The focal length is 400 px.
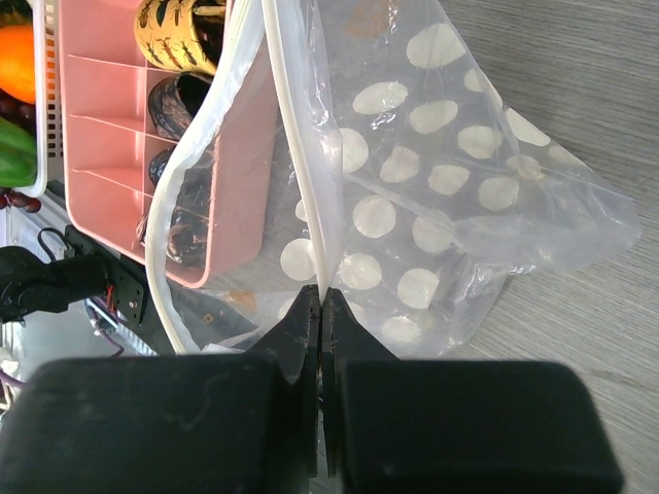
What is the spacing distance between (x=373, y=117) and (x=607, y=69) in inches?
6.29

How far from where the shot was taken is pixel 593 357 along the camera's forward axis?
0.919 feet

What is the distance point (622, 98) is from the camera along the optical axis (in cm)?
24.5

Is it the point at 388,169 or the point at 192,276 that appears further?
the point at 192,276

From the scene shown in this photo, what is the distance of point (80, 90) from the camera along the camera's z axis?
16.77 inches

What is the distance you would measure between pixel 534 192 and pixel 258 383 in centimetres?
29.5

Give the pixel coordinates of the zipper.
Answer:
[295, 139]

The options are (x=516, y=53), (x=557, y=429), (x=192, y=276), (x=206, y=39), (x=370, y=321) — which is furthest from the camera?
(x=192, y=276)

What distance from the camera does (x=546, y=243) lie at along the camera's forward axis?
0.938ft

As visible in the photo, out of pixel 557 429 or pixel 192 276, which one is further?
pixel 192 276

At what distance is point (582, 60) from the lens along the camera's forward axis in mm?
252

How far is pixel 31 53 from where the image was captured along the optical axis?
0.40 meters

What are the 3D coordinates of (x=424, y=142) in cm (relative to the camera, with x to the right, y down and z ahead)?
(7.5, -8.3, 32.1)

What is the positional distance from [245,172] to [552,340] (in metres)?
0.29

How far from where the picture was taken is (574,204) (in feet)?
0.89

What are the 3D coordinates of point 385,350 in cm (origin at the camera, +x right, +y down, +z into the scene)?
(1.2, 2.3, 8.8)

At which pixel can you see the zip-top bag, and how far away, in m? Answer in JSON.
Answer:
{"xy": [431, 206], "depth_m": 0.323}

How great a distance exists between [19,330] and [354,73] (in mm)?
870

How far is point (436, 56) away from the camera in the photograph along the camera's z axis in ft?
1.00
